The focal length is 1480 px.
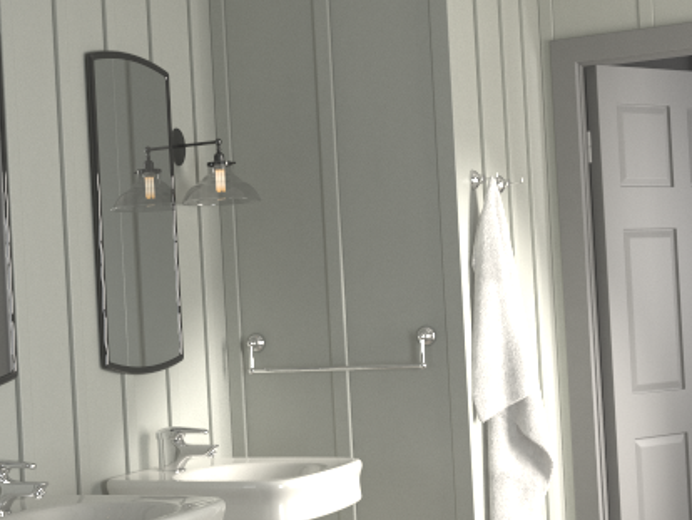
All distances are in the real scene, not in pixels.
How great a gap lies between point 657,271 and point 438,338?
1.35 metres

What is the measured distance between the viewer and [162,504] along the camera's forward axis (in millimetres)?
3315

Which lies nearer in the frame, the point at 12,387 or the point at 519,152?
the point at 12,387

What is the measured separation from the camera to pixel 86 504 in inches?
133

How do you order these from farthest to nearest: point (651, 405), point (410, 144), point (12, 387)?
point (651, 405), point (410, 144), point (12, 387)

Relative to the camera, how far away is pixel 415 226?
430 cm

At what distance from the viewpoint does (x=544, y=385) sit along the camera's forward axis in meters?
4.94

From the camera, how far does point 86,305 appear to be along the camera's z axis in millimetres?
3796

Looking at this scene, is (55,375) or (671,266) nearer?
(55,375)

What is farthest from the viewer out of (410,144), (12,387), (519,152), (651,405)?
(651,405)

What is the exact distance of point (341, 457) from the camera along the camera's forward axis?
14.3 feet

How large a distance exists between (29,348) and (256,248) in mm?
1112

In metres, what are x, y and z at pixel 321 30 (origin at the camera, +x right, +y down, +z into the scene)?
(-0.07, -0.68, 4.40)

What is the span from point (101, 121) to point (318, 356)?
1010mm

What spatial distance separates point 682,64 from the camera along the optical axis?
6327 millimetres

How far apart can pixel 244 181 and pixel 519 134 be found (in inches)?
38.1

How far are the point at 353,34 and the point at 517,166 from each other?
800 millimetres

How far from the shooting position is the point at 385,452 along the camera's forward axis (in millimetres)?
4325

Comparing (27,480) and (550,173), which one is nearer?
(27,480)

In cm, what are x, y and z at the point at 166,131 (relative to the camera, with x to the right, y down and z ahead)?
(-52, -37, 421)

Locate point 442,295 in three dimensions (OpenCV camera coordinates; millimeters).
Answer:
(272, 102, 4263)

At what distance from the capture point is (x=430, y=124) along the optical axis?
14.0 feet

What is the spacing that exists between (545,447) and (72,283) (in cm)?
148
